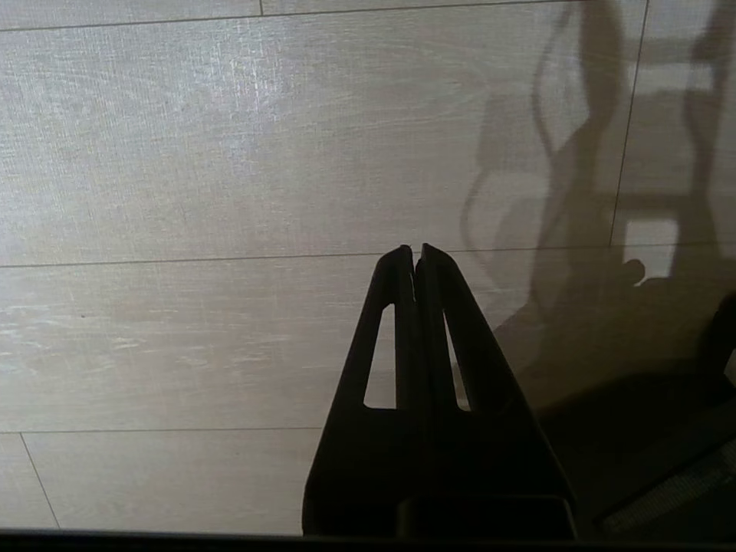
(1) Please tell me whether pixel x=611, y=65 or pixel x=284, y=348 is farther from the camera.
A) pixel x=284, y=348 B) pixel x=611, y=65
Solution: A
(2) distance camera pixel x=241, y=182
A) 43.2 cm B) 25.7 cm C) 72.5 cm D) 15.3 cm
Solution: A
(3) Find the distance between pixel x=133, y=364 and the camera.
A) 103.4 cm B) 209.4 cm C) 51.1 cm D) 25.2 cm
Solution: C
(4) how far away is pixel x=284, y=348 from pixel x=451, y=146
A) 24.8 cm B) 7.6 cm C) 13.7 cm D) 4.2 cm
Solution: A
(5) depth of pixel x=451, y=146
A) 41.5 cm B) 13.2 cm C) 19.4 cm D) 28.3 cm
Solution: A
